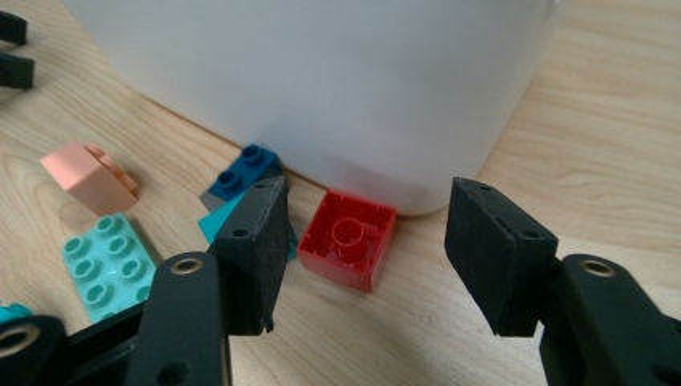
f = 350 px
Comparing the orange block and the glossy red plastic brick located at x=344, y=245, the more distant object is the orange block.
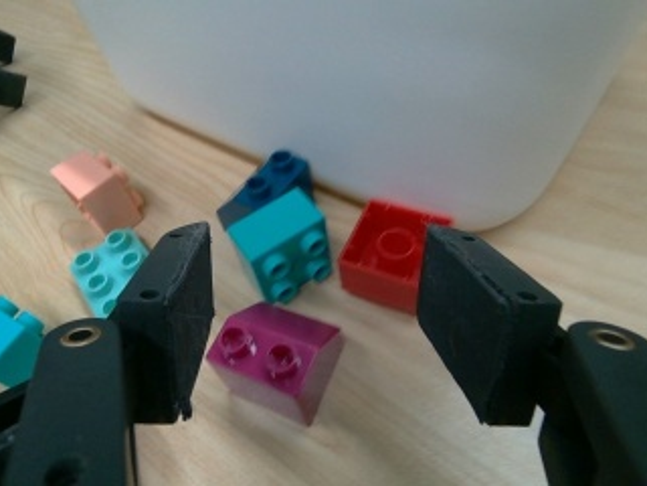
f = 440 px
Comparing the translucent orange plastic building brick located at x=91, y=179 and the teal block located at x=280, y=237, the more distant object is the translucent orange plastic building brick.
